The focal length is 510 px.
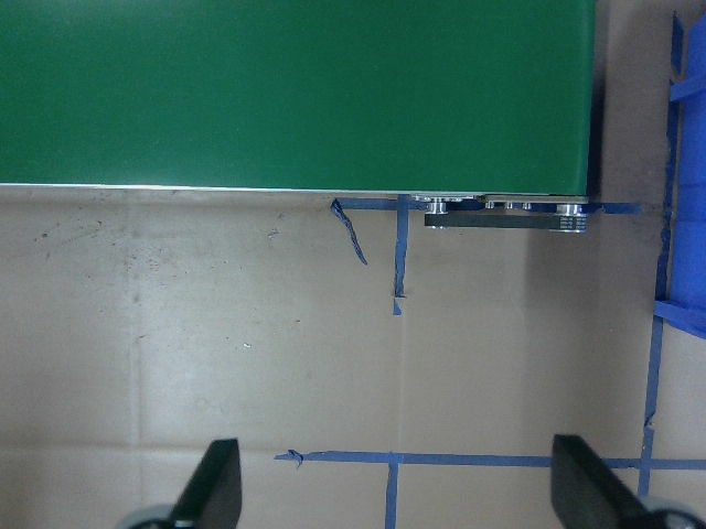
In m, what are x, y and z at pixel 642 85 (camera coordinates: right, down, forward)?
(0.253, -0.158, 0.451)

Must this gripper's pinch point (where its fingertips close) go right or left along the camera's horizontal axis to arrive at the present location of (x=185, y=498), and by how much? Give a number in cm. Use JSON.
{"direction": "left", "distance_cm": 4.9}

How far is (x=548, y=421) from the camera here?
0.482 metres

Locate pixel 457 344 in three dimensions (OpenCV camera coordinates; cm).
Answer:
(9.5, 7.4, 47.7)

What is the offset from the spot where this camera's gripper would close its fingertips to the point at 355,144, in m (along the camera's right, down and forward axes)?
(-0.011, -0.149, 0.233)

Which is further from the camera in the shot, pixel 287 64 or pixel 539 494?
pixel 539 494

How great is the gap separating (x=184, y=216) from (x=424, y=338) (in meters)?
0.247

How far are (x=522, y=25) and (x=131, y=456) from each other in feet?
1.674

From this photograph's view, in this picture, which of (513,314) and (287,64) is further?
(513,314)

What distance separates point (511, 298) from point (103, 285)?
37.8cm

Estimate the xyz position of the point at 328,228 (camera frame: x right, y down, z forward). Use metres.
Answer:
(-0.025, -0.033, 0.468)

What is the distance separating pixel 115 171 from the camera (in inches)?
15.61

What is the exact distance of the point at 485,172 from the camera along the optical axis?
392 mm

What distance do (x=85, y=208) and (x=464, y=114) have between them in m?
0.346

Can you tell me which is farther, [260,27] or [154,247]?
[154,247]

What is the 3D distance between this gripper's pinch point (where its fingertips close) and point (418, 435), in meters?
0.345

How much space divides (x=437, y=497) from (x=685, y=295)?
29.0 cm

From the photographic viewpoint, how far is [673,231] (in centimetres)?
46.3

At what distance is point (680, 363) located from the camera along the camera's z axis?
475 millimetres

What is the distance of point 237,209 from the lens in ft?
1.536

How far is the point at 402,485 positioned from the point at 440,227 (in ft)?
0.829

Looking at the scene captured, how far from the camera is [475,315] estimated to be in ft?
1.555

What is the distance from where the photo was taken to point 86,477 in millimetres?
495

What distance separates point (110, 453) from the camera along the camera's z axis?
493 millimetres

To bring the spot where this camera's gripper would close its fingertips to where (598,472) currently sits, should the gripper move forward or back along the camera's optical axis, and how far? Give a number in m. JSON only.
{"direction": "back", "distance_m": 0.038}
